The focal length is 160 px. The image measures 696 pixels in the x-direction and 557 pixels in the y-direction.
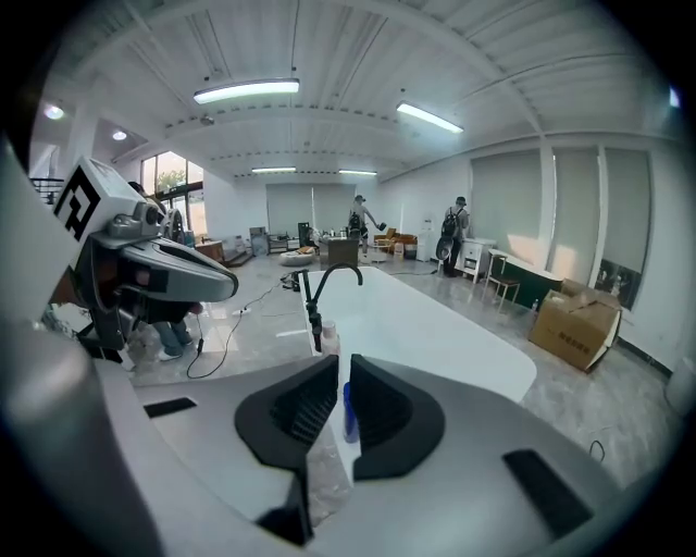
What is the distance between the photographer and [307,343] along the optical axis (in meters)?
1.434

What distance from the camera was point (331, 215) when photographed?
5.777 meters

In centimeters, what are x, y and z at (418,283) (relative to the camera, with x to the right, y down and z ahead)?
(125.2, 13.5, 286.9)

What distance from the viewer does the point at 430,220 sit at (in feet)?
13.486

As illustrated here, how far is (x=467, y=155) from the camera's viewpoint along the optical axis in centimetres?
274.3

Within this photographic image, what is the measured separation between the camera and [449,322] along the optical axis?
79.4cm

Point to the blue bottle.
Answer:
(348,412)

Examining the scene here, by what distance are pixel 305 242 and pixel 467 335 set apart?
557.4cm

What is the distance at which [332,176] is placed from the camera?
5.319 metres

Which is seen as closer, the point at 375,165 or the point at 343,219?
the point at 375,165

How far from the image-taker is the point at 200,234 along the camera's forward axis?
5.028m

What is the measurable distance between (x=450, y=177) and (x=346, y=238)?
320.5 centimetres

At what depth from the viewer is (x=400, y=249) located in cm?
452.6

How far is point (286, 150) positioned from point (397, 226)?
4309 millimetres

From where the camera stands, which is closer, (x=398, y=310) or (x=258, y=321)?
(x=398, y=310)

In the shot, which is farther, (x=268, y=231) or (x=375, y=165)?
(x=268, y=231)

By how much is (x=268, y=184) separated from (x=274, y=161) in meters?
1.190

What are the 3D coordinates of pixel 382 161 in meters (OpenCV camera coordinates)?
(0.996, -3.483, 4.369)
